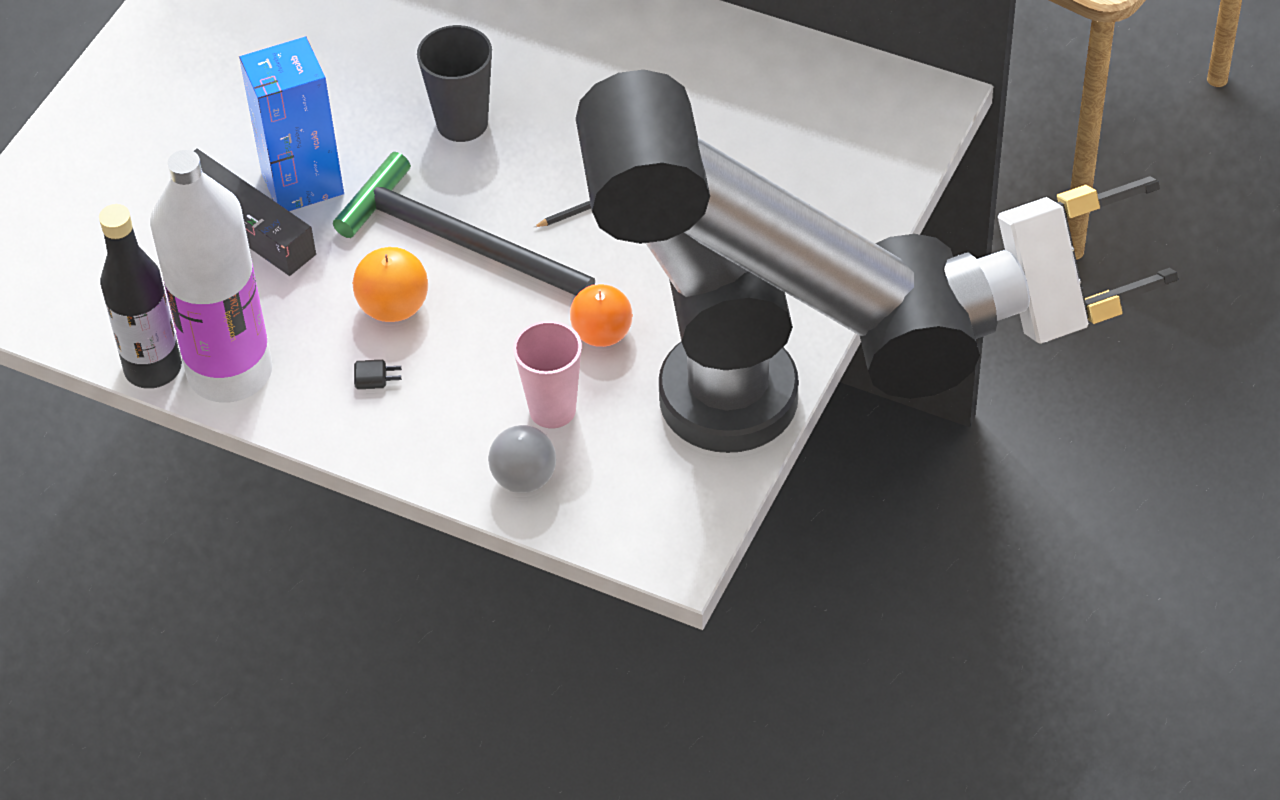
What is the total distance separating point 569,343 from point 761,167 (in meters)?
0.37

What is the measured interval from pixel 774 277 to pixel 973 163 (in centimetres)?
67.7

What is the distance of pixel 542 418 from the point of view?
2952 millimetres

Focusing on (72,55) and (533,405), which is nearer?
(533,405)

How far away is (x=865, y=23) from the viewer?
10.680 feet

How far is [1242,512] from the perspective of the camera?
3.62 meters

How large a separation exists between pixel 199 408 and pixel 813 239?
680mm

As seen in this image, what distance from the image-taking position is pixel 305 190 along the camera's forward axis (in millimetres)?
3140

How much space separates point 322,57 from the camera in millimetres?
3295

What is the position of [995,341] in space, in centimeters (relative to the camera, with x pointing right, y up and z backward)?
(45.5, 7.5, -379.8)

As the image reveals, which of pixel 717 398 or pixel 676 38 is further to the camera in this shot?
pixel 676 38

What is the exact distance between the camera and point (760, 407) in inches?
115.33

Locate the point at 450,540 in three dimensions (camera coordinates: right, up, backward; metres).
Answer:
(-0.232, -0.172, -3.631)

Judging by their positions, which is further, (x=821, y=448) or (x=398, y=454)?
(x=821, y=448)

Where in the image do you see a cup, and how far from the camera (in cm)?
(457, 80), 311.9 cm

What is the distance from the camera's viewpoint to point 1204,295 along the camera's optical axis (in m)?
3.83

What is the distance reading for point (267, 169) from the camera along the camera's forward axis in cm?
312.5

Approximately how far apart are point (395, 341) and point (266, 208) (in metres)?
0.20

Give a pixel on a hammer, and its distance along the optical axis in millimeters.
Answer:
(448, 227), 3103 millimeters
